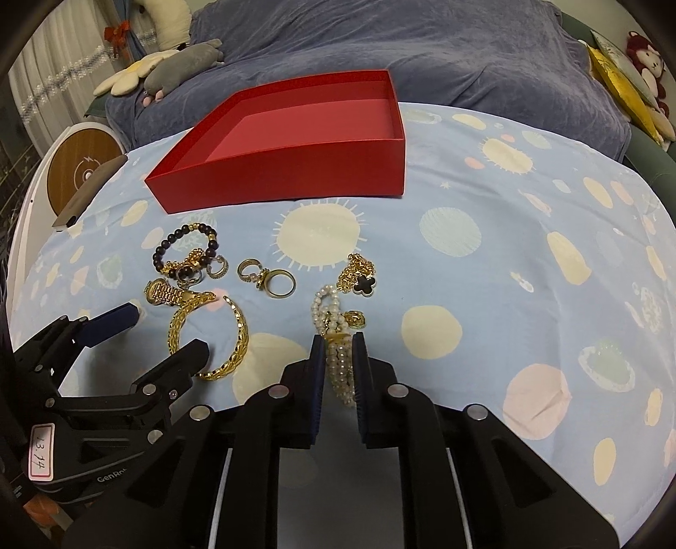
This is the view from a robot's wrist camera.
Which is at a greater distance from the camera, the spot at pixel [188, 123] or the spot at pixel [182, 399]?
the spot at pixel [188, 123]
Which is at a greater distance from the camera, the spot at pixel [184, 245] or the spot at pixel [332, 472]?
the spot at pixel [184, 245]
Which is at a greater distance from the camera, the spot at pixel [512, 86] or the spot at pixel [551, 311]?
the spot at pixel [512, 86]
How far is the spot at pixel [392, 130] from me, looking through this camera?
roughly 252 millimetres
Taking depth into account, what's the distance between the spot at pixel [182, 399] and the spot at pixel [512, 86]?
roughly 950 millimetres
how far away is the spot at pixel [188, 123] from the spot at pixel [332, 472]
roughly 1100 millimetres
Estimate the distance that separates the spot at pixel [184, 245] and the spot at pixel [551, 311].
roughly 286 millimetres
